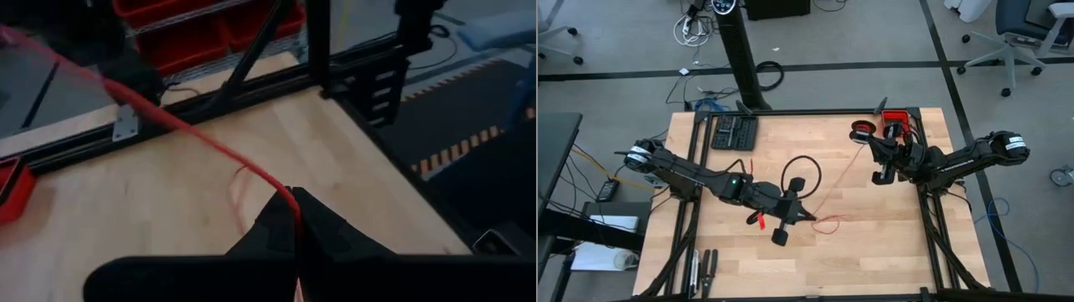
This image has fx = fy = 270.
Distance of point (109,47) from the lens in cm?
roughly 31.5 centimetres
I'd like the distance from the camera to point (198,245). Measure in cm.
roughly 36.8 centimetres
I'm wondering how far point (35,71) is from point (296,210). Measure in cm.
roughly 380.9 centimetres
